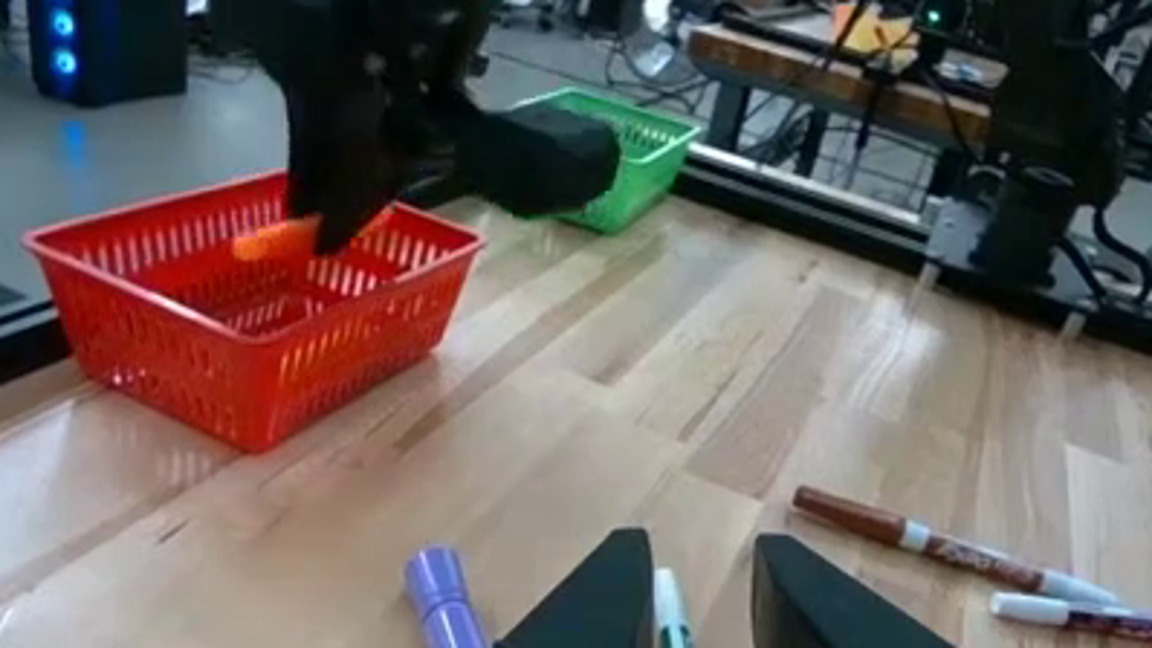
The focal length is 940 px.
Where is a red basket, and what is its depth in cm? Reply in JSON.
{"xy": [244, 342], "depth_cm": 31.7}
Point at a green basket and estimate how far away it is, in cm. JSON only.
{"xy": [644, 183], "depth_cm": 65.8}
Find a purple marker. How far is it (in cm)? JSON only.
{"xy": [432, 571], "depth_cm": 29.8}
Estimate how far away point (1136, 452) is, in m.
0.542
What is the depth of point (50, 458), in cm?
32.4
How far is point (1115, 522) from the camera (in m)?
0.461
